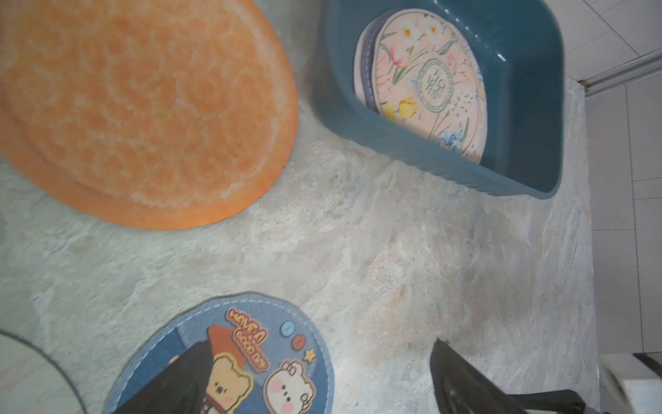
In a 1x2 grid whose cells are indexed by decreasing x, which cell contains the oval emblem, column 0 or column 1?
Column 0.
Counting pixel columns from the left edge, does the oval emblem come after the middle column?
Yes.
